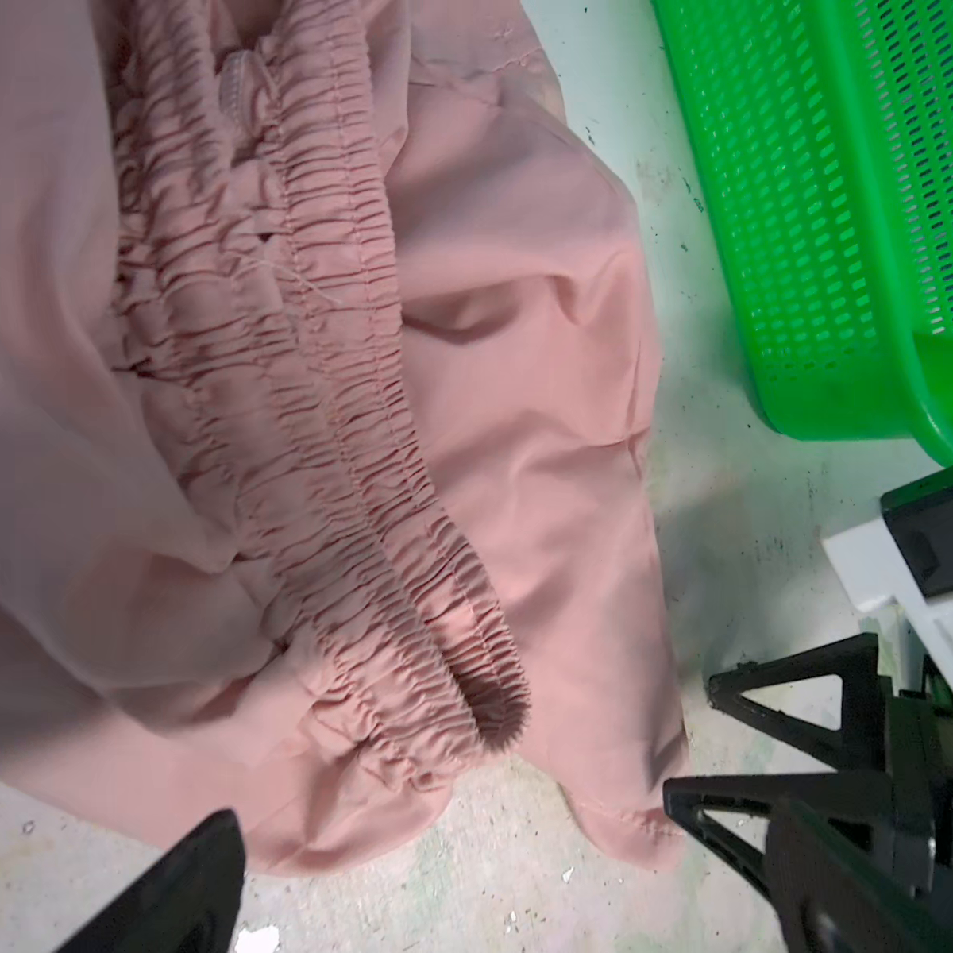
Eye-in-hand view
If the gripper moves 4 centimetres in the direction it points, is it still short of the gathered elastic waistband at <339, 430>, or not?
Yes
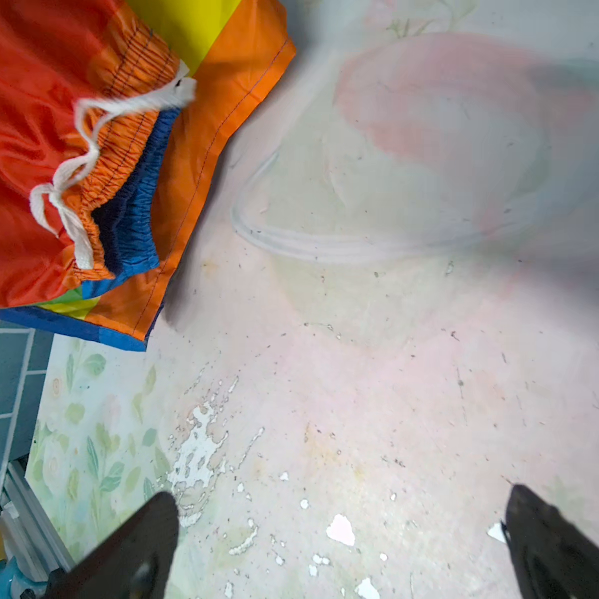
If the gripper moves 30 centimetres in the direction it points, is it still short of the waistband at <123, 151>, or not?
No
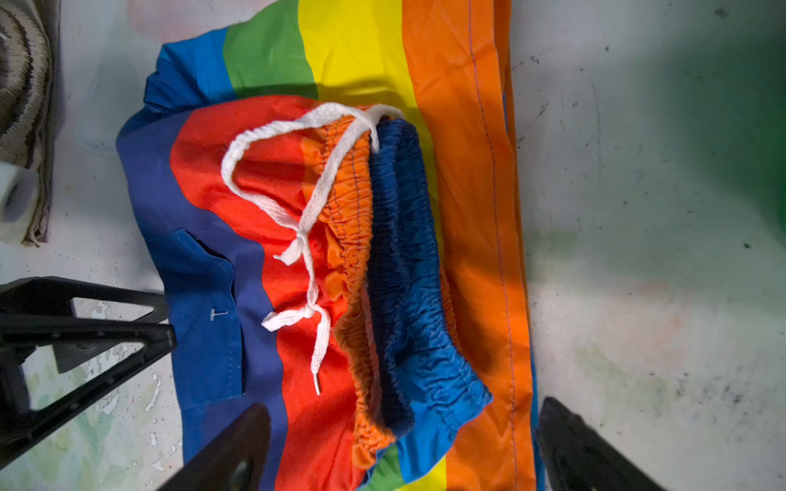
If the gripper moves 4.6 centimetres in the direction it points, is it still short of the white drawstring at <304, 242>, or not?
Yes
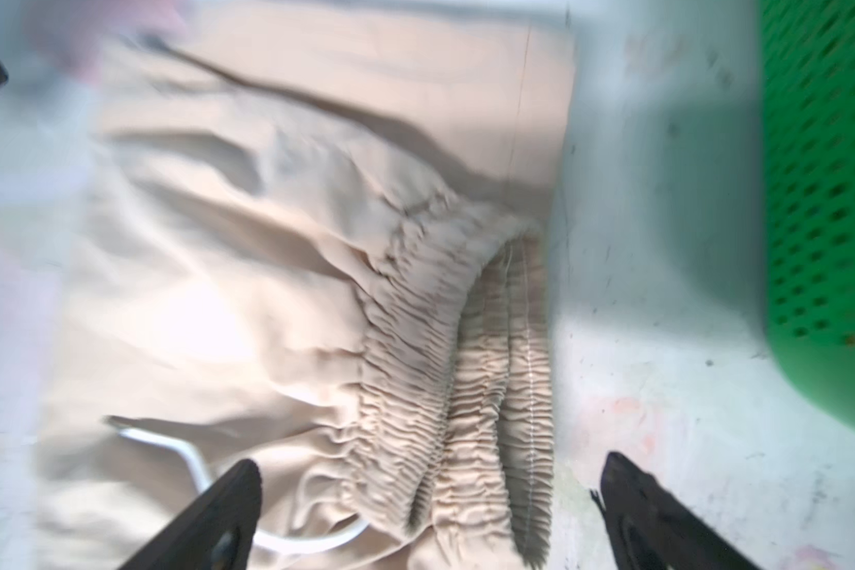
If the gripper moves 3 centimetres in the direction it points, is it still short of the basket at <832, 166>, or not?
Yes
